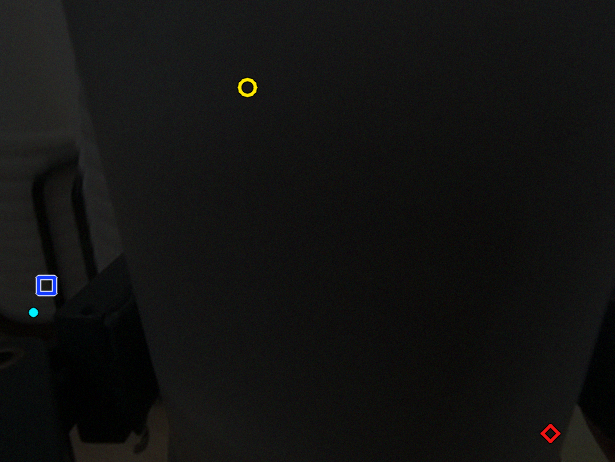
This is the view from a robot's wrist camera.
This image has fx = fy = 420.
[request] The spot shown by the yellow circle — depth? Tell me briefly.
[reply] About 40 mm.
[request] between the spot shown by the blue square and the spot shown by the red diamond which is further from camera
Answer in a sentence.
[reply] It's the spot shown by the blue square.
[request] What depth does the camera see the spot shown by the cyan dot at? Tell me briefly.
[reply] Roughly 283 mm.
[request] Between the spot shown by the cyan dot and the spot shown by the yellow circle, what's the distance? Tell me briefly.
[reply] 309 mm
